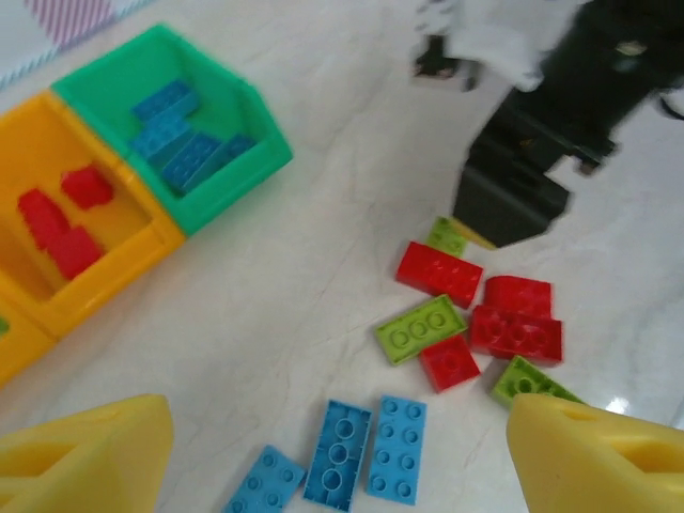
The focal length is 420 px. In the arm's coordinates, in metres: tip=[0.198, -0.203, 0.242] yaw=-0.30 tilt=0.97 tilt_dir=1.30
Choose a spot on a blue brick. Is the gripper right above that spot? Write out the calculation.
Blue brick: at (338, 456)
Spot straight below the gripper: (351, 467)
Error right in the image ≈ -0.009 m
Error up in the image ≈ 0.006 m
Image right, in the arm's axes = (cos(yaw), sin(yaw)) = (cos(-0.30), sin(-0.30)) = (0.955, -0.296)
Image up, in the arm's axes = (-sin(yaw), cos(yaw)) = (0.296, 0.955)
Move = error right * image right + error up * image up = -0.009 * (0.955, -0.296) + 0.006 * (0.296, 0.955) = (-0.007, 0.008) m
New position = tip + move = (0.198, -0.203) + (-0.007, 0.008) = (0.191, -0.195) m
Length of the move = sqrt((-0.007)^2 + 0.008^2) = 0.011 m
Lined up (within 0.02 m)? 0.011 < 0.02, so yes
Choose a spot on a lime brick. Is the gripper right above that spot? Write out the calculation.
Lime brick: at (433, 321)
Spot straight below the gripper: (351, 467)
Error right in the image ≈ 0.066 m
Error up in the image ≈ 0.102 m
Image right, in the arm's axes = (cos(yaw), sin(yaw)) = (cos(-0.30), sin(-0.30)) = (0.955, -0.296)
Image up, in the arm's axes = (-sin(yaw), cos(yaw)) = (0.296, 0.955)
Move = error right * image right + error up * image up = 0.066 * (0.955, -0.296) + 0.102 * (0.296, 0.955) = (0.093, 0.078) m
New position = tip + move = (0.198, -0.203) + (0.093, 0.078) = (0.291, -0.125) m
Length of the move = sqrt(0.093^2 + 0.078^2) = 0.121 m
Lined up (within 0.02 m)? 0.121 >= 0.02, so no
